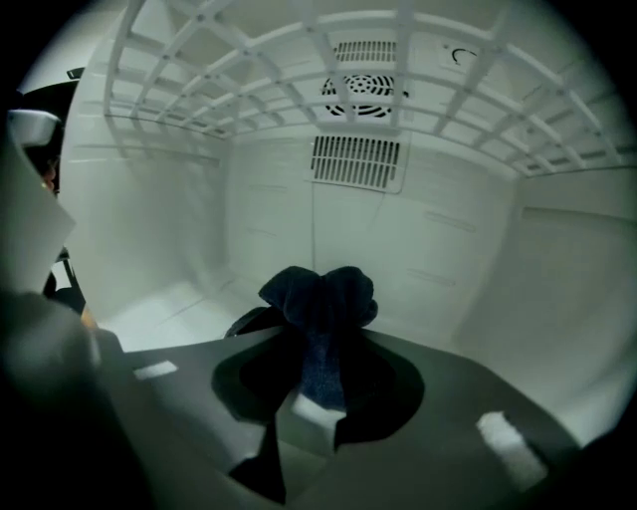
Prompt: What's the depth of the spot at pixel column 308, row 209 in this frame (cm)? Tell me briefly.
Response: Somewhere near 16.5 cm.

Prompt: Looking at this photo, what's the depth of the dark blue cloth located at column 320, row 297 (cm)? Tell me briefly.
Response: The dark blue cloth located at column 320, row 297 sits about 9.4 cm away.

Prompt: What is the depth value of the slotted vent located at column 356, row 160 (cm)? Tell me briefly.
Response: I'd estimate 13.6 cm.

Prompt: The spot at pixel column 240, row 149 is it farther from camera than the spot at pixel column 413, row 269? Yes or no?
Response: Yes.

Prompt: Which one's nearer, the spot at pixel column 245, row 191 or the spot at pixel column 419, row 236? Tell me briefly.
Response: That's the spot at pixel column 419, row 236.

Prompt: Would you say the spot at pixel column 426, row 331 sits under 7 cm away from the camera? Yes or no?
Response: No.

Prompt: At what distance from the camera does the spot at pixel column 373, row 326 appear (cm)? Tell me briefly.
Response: About 16.9 cm from the camera.

